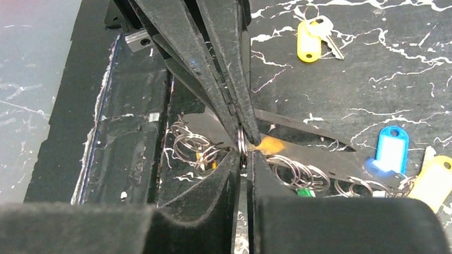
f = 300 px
Give me the depth of the yellow-tagged key at x=438, y=179. Report lengths in centimetres. No need to be exact. Say it as you would aloud.
Twenty-one centimetres.

4 centimetres: is the blue tag at x=389, y=157 wider than that? Reply YES or NO.
NO.

Depth estimate for the blue tag at x=389, y=157, please. Report lengths in centimetres. No need to be exact. Say it as you would aloud.
Twenty-one centimetres.

Not the pixel distance, the real one: how far is the blue tag at x=389, y=157 from the yellow-tagged key at x=438, y=179 (centimetres)? No need to be exact. Say it as you would aloud.
Four centimetres.

